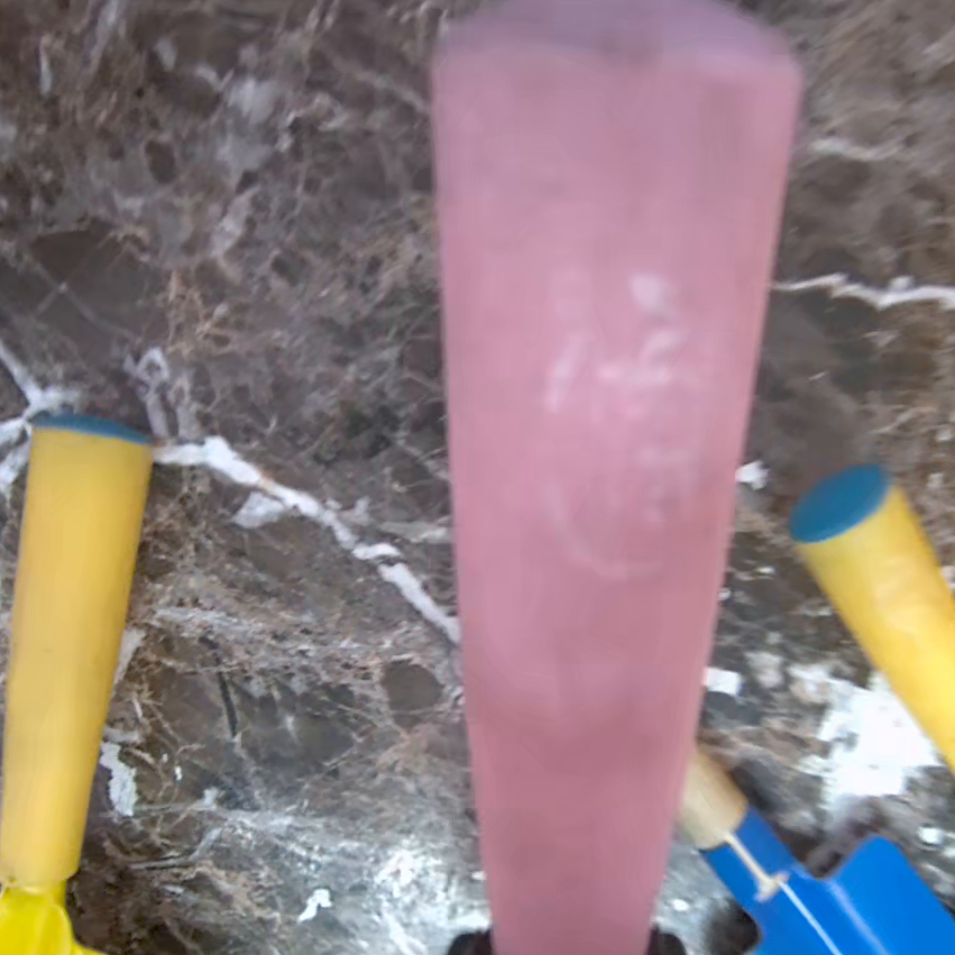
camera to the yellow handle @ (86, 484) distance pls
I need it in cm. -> Roughly 17.2cm
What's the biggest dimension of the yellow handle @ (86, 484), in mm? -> Roughly 101mm
